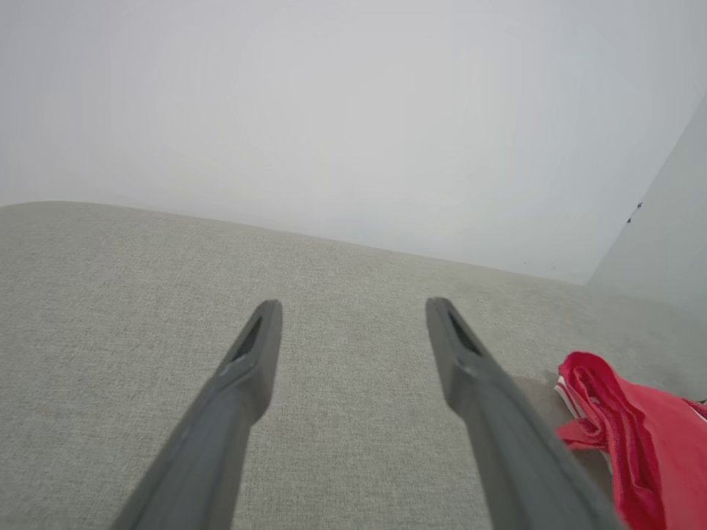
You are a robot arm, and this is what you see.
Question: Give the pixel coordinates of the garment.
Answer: (667, 456)

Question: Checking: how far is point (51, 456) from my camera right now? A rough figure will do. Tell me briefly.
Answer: Depth: 0.19 metres.

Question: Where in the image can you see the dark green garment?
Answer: There isn't a dark green garment in this view.

